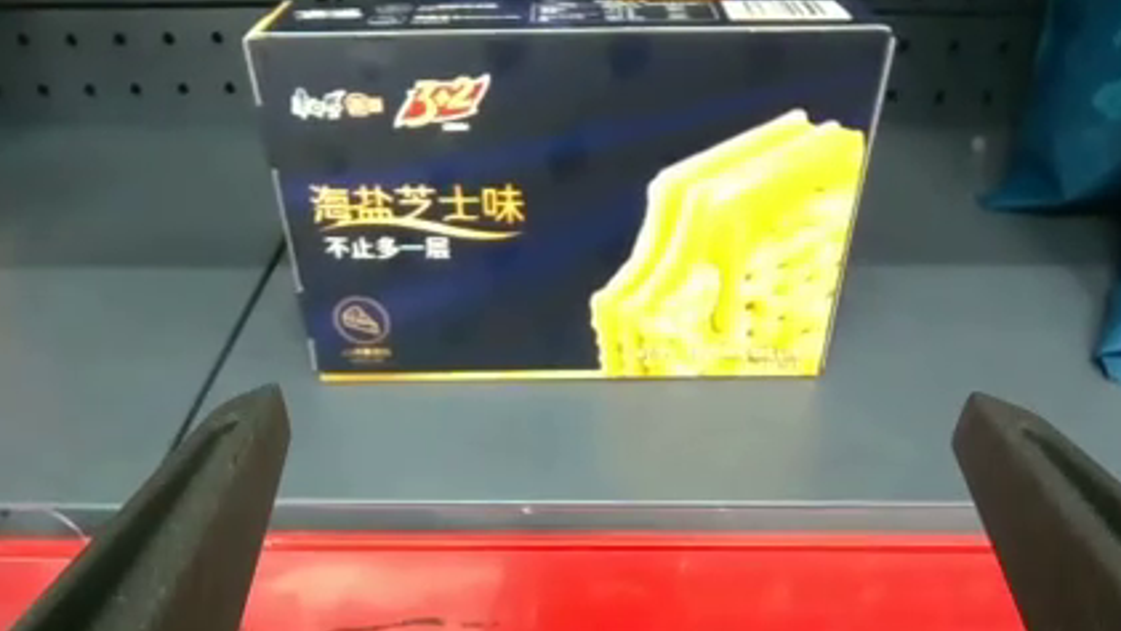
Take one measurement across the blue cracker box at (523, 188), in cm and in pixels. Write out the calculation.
Actual size ≈ 20.5 cm
Edge pixels: (274, 191), (860, 184)
Size in pixels = √((860 - 274)² + (191 - 184)²) = 586 px
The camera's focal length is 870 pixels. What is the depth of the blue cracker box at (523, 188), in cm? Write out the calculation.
Depth = focal length · actual size / size in pixels = 870 · 20.5 / 586 = 30.4 cm
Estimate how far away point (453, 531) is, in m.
0.29
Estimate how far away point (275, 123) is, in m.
0.29
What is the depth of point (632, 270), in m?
0.33
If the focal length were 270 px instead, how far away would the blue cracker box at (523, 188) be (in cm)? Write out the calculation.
Depth = focal length · actual size / size in pixels = 270 · 20.5 / 586 = 9.4 cm
